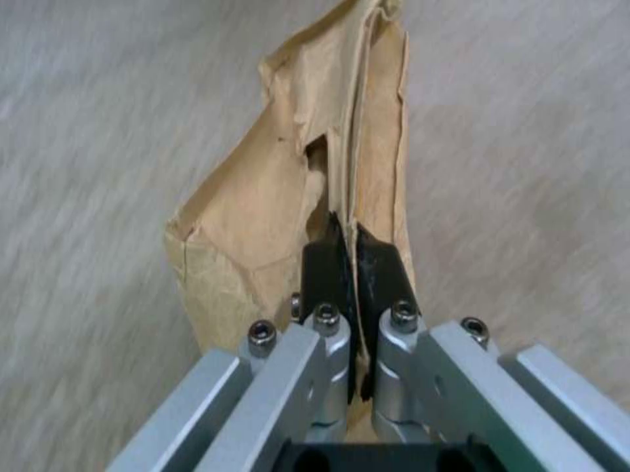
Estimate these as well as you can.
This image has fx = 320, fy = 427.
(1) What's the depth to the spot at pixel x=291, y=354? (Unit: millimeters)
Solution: 77
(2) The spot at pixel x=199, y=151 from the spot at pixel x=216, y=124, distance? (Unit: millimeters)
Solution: 22
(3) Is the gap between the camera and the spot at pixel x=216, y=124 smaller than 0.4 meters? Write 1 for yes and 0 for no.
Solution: 1
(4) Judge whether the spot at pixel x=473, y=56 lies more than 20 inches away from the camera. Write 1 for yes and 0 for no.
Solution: 0
